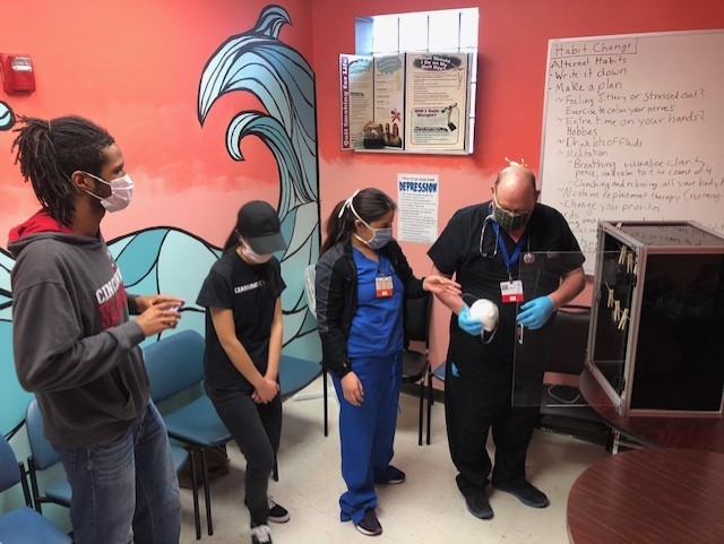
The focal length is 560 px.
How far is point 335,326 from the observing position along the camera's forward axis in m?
2.32

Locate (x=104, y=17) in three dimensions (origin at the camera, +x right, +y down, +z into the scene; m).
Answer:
(-1.10, -1.09, 2.39)

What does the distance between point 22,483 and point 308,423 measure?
1.63 m

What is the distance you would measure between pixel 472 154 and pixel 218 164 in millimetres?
1462

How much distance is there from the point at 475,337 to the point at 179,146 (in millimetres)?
1741

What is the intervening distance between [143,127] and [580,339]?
2.47 meters

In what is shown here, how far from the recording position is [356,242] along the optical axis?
2332 millimetres

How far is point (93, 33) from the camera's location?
2.35m

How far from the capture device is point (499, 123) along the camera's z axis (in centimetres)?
316

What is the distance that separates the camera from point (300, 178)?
372 centimetres

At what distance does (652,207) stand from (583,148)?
0.47 m

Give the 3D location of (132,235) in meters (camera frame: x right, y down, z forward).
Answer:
(-1.08, -0.17, 2.64)

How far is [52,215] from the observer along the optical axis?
1451 millimetres

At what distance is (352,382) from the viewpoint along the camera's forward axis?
2.30 metres

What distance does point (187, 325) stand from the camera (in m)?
3.04

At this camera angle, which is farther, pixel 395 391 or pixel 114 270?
pixel 395 391

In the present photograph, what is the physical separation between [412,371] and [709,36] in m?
2.21

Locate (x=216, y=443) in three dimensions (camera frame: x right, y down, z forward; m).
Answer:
(-0.64, 0.76, 2.45)

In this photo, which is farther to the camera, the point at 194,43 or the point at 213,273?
the point at 194,43

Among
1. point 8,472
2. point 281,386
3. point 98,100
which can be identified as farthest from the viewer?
point 281,386

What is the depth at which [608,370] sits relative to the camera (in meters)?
2.12

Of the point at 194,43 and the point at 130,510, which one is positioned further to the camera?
the point at 194,43

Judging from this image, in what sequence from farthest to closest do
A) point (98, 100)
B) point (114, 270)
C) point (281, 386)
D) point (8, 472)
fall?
point (281, 386), point (98, 100), point (8, 472), point (114, 270)
